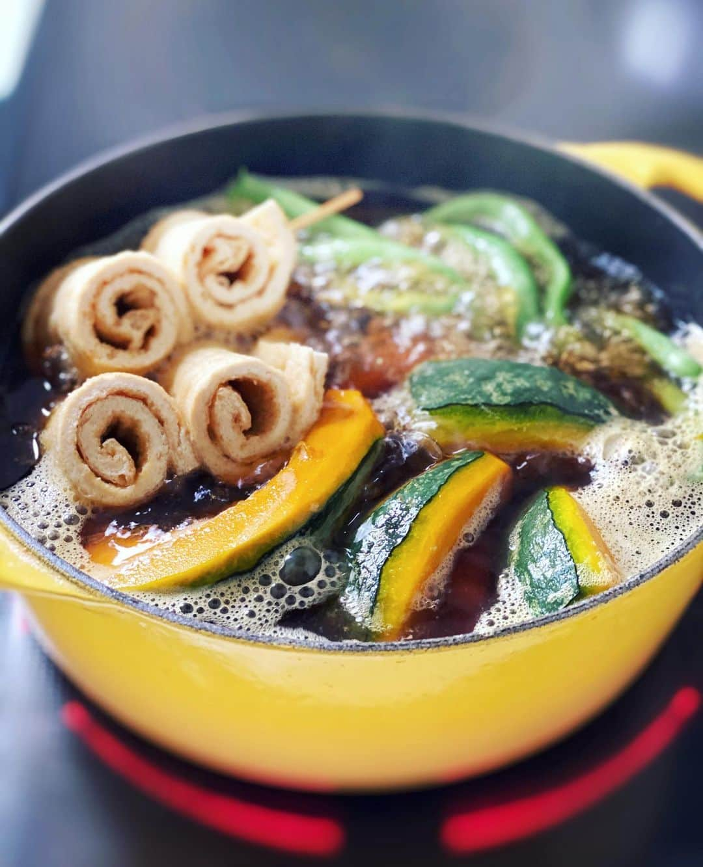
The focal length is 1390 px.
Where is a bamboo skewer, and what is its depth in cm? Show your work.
Location: (327, 208)
Edges: (291, 227), (362, 190)
Span in the image = sqrt((362 - 291)^2 + (227 - 190)^2) = 80 px
Actual span: about 2.9 cm
Distance from the camera = focal length * actual span / span in the image = 1390 * 2.9 / 80 = 50.4 cm
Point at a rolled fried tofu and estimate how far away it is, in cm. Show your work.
Location: (109, 315)
Edges: (25, 322), (186, 307)
Span in the image = sqrt((186 - 25)^2 + (322 - 307)^2) = 162 px
Actual span: about 5.2 cm
Distance from the camera = focal length * actual span / span in the image = 1390 * 5.2 / 162 = 44.6 cm
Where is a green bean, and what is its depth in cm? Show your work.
Location: (390, 255)
Edges: (304, 244), (459, 297)
Span in the image = sqrt((459 - 304)^2 + (297 - 244)^2) = 164 px
Actual span: about 6.2 cm
Distance from the camera = focal length * actual span / span in the image = 1390 * 6.2 / 164 = 52.5 cm
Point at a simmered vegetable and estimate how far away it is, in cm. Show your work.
Location: (271, 505)
Edges: (122, 588), (380, 424)
Span in the image = sqrt((380 - 122)^2 + (588 - 424)^2) = 306 px
Actual span: about 9.0 cm
Distance from the camera = focal length * actual span / span in the image = 1390 * 9.0 / 306 = 40.9 cm
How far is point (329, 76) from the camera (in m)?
0.68
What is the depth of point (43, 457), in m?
0.44
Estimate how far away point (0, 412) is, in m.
0.47
